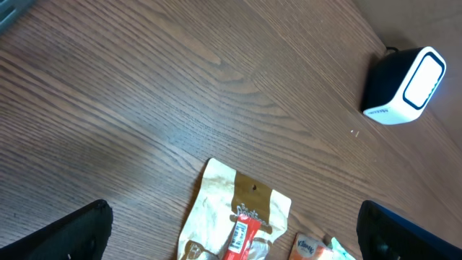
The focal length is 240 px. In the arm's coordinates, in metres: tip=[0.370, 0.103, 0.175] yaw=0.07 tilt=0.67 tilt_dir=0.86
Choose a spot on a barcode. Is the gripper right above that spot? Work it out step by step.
Barcode: at (236, 244)
Spot straight below the gripper: (149, 160)
Error right in the image ~ 0.090 m
Error up in the image ~ -0.098 m
Image right, in the arm's axes = (cos(yaw), sin(yaw)) = (cos(0.07), sin(0.07)) = (0.998, 0.070)
Image up, in the arm's axes = (-sin(yaw), cos(yaw)) = (-0.070, 0.998)
Move = error right * image right + error up * image up = 0.090 * (0.998, 0.070) + (-0.098) * (-0.070, 0.998) = (0.097, -0.092) m
Target = tip + move = (0.370, 0.103) + (0.097, -0.092) = (0.467, 0.011) m
Distance to move = sqrt(0.097**2 + (-0.092)**2) = 0.134 m
Lined up (within 0.02 m)? 0.134 >= 0.02, so no
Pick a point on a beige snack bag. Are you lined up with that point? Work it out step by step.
Beige snack bag: at (233, 195)
Spot straight below the gripper: (149, 160)
Error right in the image ~ 0.096 m
Error up in the image ~ -0.046 m
Image right, in the arm's axes = (cos(yaw), sin(yaw)) = (cos(0.07), sin(0.07)) = (0.998, 0.070)
Image up, in the arm's axes = (-sin(yaw), cos(yaw)) = (-0.070, 0.998)
Move = error right * image right + error up * image up = 0.096 * (0.998, 0.070) + (-0.046) * (-0.070, 0.998) = (0.099, -0.039) m
Target = tip + move = (0.370, 0.103) + (0.099, -0.039) = (0.469, 0.064) m
Distance to move = sqrt(0.099**2 + (-0.039)**2) = 0.106 m
Lined up (within 0.02 m)? 0.106 >= 0.02, so no
